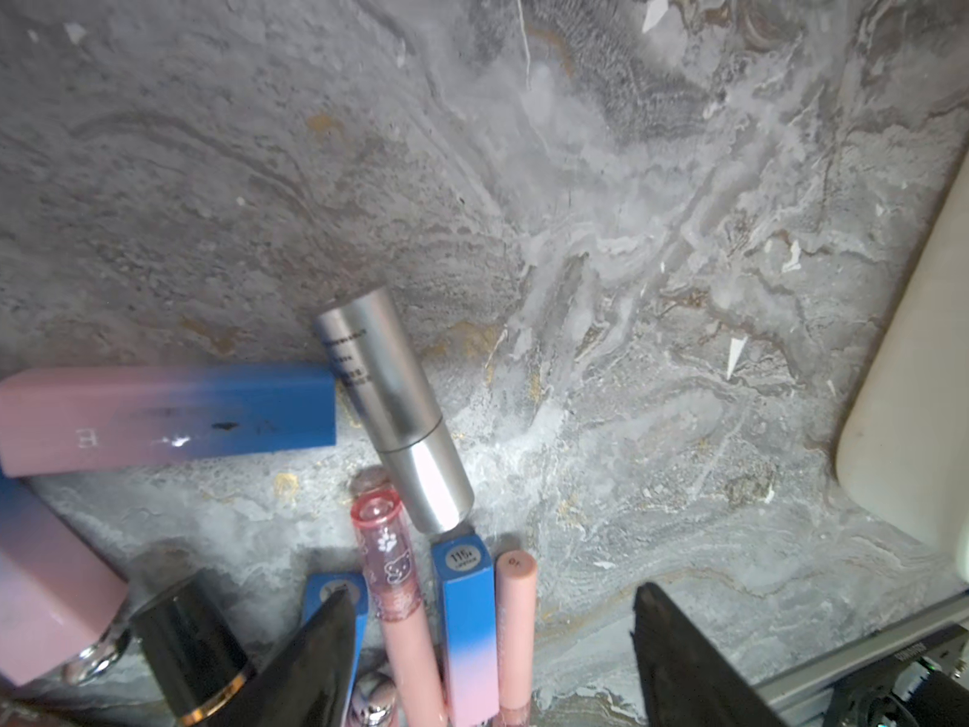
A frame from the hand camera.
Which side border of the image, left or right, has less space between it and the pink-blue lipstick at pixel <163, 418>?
Left

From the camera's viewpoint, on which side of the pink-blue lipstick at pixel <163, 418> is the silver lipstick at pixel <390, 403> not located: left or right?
Left

